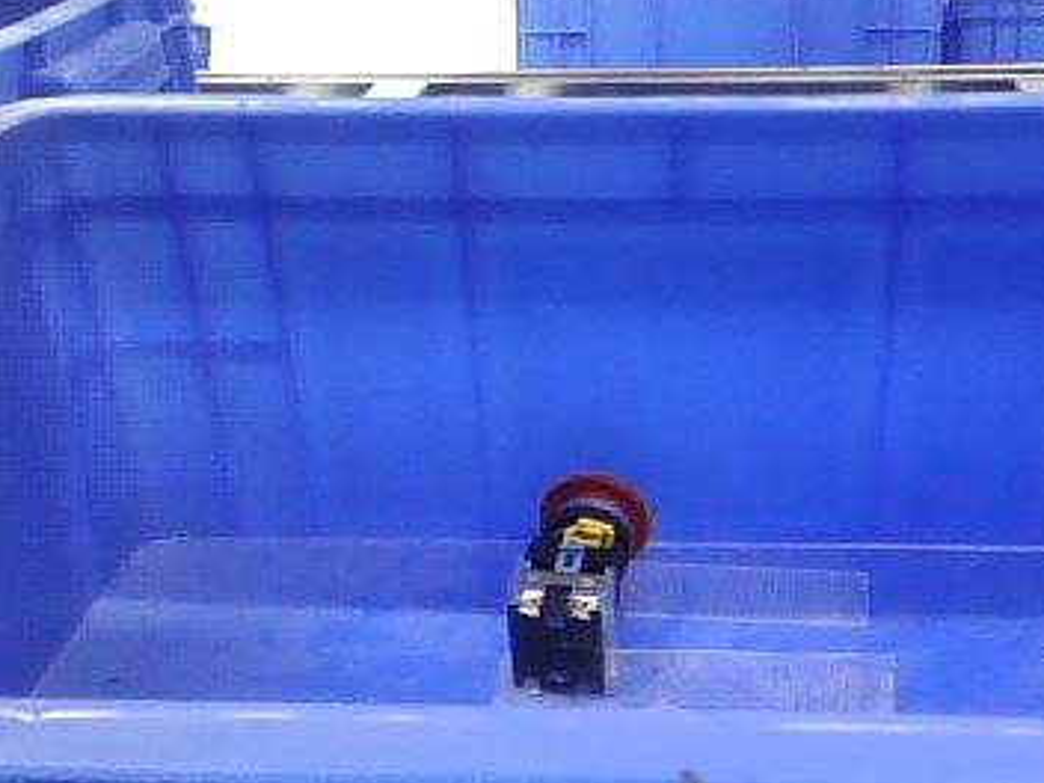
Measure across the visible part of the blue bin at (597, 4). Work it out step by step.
True size ≈ 41.7 cm
Edge pixels: (518, 6), (942, 2)
Size in pixels = √((942 - 518)² + (6 - 2)²) = 424 px
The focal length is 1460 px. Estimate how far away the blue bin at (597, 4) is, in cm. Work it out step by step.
Depth = focal length · true size / size in pixels = 1460 · 41.7 / 424 = 143.6 cm
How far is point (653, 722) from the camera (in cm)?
18.7
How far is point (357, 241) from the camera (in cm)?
47.7
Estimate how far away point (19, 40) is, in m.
0.57
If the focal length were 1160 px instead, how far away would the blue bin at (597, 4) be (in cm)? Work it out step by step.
Depth = focal length · true size / size in pixels = 1160 · 41.7 / 424 = 114.1 cm
